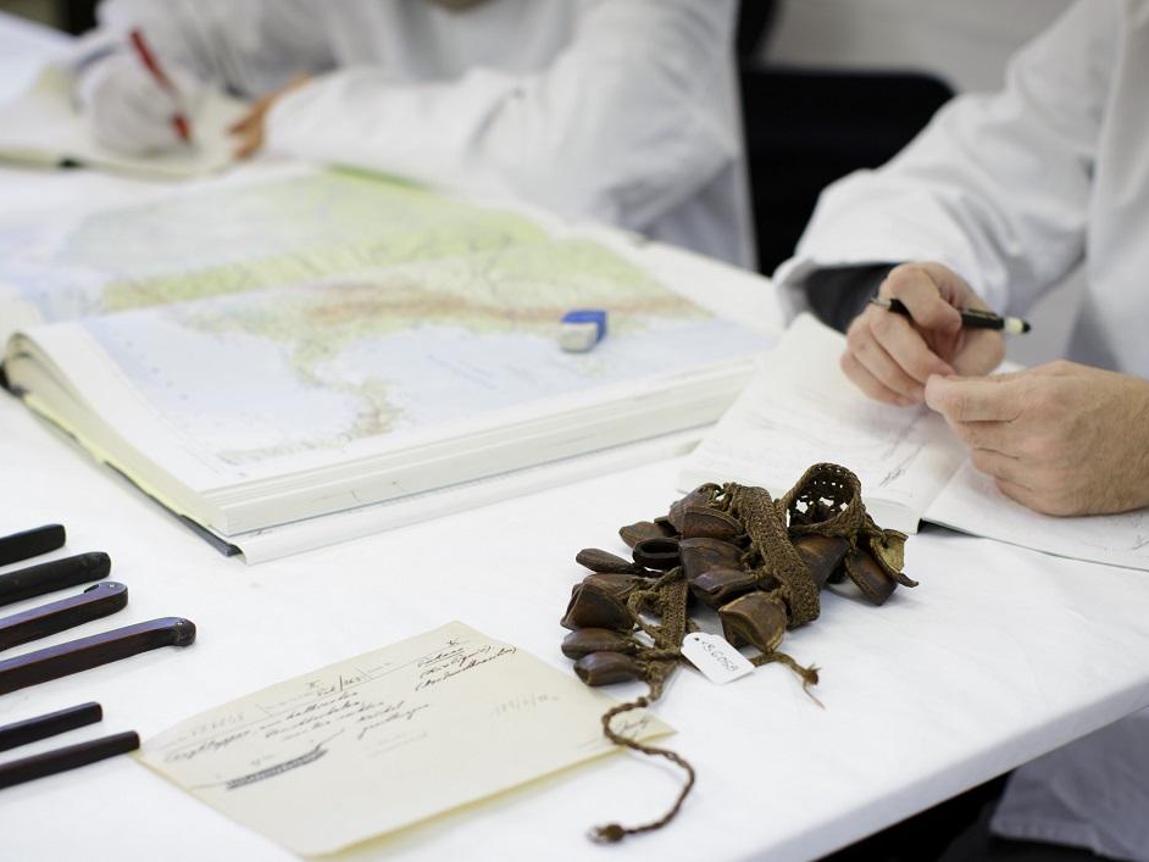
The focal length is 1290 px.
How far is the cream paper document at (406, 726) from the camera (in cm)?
64.9
